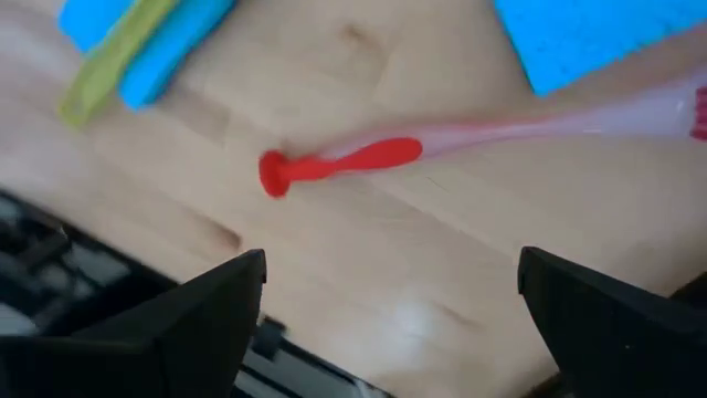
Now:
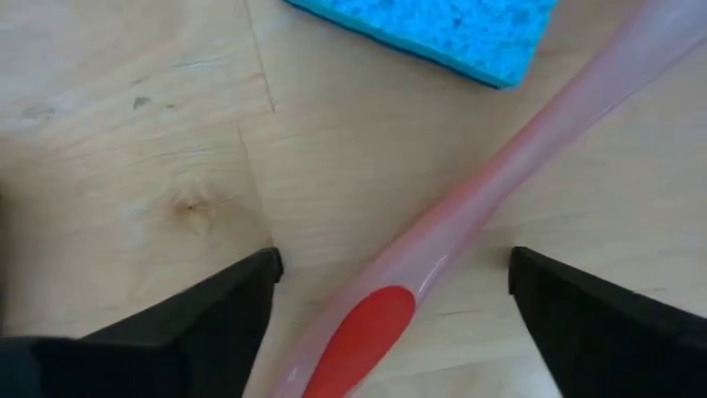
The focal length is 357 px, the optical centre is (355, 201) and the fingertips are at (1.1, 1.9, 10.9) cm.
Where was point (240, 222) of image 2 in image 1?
[374, 58]
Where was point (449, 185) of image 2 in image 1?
[480, 116]
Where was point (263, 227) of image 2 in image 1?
[383, 69]
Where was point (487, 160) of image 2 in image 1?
[508, 118]
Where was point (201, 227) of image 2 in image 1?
[354, 46]
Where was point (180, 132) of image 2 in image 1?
out of view
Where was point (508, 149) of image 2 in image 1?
[518, 122]
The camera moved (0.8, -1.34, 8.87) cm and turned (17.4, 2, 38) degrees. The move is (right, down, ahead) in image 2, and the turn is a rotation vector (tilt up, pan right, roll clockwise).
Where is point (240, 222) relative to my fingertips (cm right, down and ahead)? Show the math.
In image 1: (374, 58)
Lens distortion: small
Without the rotation = (374, 58) rotated by (-17.4, -2, -38) degrees = (309, 187)
Shift in x = 309 − 240 = 69 px
Pixels from centre = 309 − 355 = -46 px
Depth = (focal length × move right − pixels from centre × move ahead) ÷ shift = (357 × 0.8 − (-46) × 8.87) ÷ 69 = (285.6 − (-408.02)) ÷ 69 = 693.62 ÷ 69 = 10.1 cm
Right of the camera = (x − centre x) × depth ÷ focal length = (240 − 355) × 10.1 ÷ 357 = -3.3 cm
Down from the camera = (y − centre y) × depth ÷ focal length = (222 − 201) × 10.1 ÷ 357 = 0.6 cm
Offset = (right, down, depth) − fingertips = (-3.3, 0.6, 10.1) − (1.1, 1.9, 10.9) = (-4.4, -1.3, -0.8) cm
Between the fingers? maybe
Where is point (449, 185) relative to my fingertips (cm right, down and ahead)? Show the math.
In image 1: (480, 116)
Lens distortion: small
Without the rotation = (480, 116) rotated by (-17.4, -2, -38) degrees = (421, 168)
Shift in x = 421 − 449 = -28 px
Pixels from centre = 421 − 355 = 66 px
Depth = (focal length × move right − pixels from centre × move ahead) ÷ shift = (357 × 0.8 − 66 × 8.87) ÷ (-28) = (285.6 − 585.42) ÷ (-28) = -299.82 ÷ (-28) = 10.7 cm
Right of the camera = (x − centre x) × depth ÷ focal length = (449 − 355) × 10.7 ÷ 357 = 2.8 cm
Down from the camera = (y − centre y) × depth ÷ focal length = (185 − 201) × 10.7 ÷ 357 = -0.5 cm
Offset = (right, down, depth) − fingertips = (2.8, -0.5, 10.7) − (1.1, 1.9, 10.9) = (1.7, -2.4, -0.2) cm
Between the fingers? no
